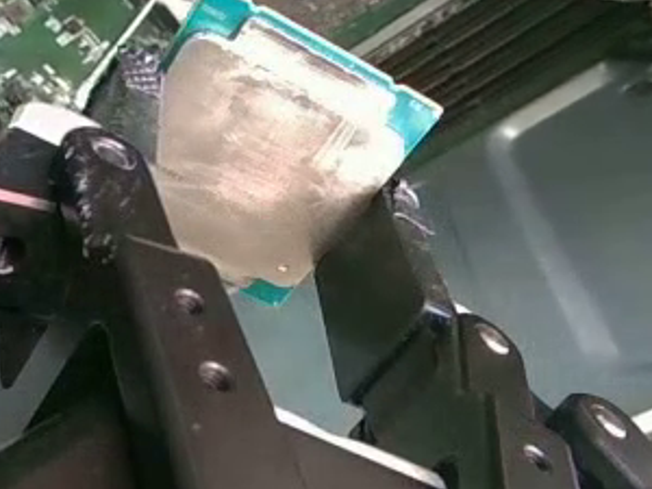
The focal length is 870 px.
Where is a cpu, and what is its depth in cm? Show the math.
Position in the image: (259, 144)
Opposite edges: (159, 92), (357, 207)
Apparent span = sqrt((357 - 159)^2 + (207 - 92)^2) = 229 px
Physical span ≈ 4.0 cm
Depth = focal length * physical span / apparent span = 870 * 4.0 / 229 = 15.2 cm
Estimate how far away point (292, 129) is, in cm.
14.1
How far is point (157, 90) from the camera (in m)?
0.139
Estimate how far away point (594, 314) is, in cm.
24.0
